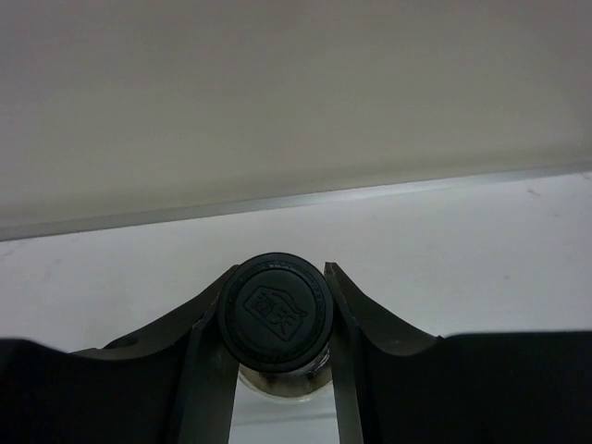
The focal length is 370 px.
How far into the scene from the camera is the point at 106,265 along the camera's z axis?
1.673 feet

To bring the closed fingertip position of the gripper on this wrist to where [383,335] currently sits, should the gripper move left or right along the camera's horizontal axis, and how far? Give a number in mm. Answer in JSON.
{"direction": "right", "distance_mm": 23}

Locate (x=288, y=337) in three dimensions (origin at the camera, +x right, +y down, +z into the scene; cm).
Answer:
(-0.3, 2.9, 9.6)

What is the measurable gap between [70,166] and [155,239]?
0.142 metres

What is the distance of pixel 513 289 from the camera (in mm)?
436

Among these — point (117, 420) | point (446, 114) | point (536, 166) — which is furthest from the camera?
point (536, 166)

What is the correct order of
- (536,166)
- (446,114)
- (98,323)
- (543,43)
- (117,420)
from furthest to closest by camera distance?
1. (536,166)
2. (98,323)
3. (446,114)
4. (543,43)
5. (117,420)

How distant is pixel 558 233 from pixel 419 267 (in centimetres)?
18.9

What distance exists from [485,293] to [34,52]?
53.1cm

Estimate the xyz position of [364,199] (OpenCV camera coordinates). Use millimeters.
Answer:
(97, -37, 524)

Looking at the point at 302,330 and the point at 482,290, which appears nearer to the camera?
the point at 302,330

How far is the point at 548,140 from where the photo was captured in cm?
46.8

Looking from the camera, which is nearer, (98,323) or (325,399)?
(325,399)

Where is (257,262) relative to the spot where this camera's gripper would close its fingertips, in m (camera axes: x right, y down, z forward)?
(-0.007, -0.008, -0.040)

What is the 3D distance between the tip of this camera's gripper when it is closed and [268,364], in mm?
59

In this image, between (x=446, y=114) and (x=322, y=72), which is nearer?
(x=322, y=72)

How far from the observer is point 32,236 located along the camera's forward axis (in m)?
0.552

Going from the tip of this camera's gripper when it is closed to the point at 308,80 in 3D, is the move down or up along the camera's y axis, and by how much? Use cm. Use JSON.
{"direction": "up", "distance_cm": 16.5}

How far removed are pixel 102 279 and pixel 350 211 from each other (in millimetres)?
357

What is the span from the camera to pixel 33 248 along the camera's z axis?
1.765 feet

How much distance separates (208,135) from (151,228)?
189mm

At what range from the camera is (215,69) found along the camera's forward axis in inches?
13.68

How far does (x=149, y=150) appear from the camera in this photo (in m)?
0.442

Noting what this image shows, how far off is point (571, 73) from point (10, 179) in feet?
2.241

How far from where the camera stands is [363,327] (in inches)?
3.21

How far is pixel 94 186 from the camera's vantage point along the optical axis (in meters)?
0.503

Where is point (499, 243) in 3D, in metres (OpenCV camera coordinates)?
(0.262, 0.024, 0.468)
